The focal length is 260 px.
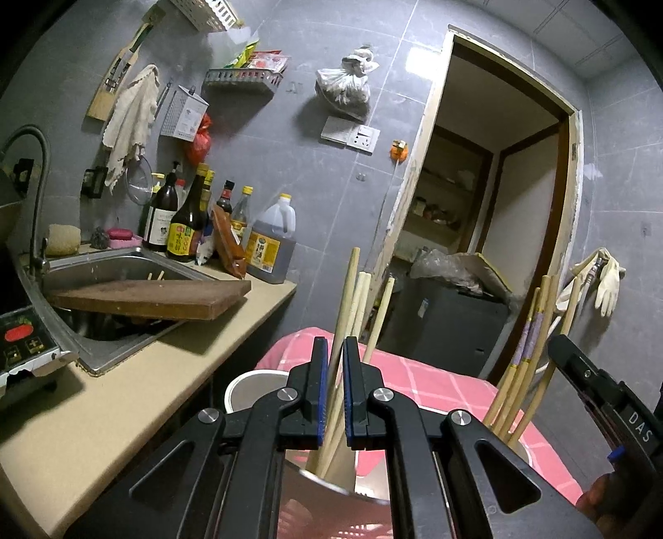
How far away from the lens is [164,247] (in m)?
0.61

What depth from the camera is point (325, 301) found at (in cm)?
81.2

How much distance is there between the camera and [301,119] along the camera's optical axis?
708 millimetres

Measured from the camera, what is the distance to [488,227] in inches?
67.83

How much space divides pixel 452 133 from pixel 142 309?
7.761ft

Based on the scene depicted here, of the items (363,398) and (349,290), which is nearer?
(363,398)

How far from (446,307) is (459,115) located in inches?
65.26

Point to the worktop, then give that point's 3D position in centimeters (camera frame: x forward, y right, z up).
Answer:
(136, 385), at (19.2, -20.7, -11.2)

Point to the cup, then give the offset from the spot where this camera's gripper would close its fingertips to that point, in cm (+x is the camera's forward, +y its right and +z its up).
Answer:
(249, 384), offset (-1.1, -4.3, -2.0)

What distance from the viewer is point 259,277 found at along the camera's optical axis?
2.323ft

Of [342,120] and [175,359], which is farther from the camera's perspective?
[342,120]

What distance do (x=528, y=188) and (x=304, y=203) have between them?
58.58 inches

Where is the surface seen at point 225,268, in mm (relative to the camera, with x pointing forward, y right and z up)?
(681, -305, 32)

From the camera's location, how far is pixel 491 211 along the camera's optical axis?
171.0 cm

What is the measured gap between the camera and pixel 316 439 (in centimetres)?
6.4

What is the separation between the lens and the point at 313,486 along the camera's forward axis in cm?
7.5

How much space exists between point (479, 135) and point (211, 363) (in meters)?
2.42

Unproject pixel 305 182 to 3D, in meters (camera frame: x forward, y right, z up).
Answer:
(0.747, -0.084, 0.301)

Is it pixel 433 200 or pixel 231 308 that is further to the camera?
pixel 433 200
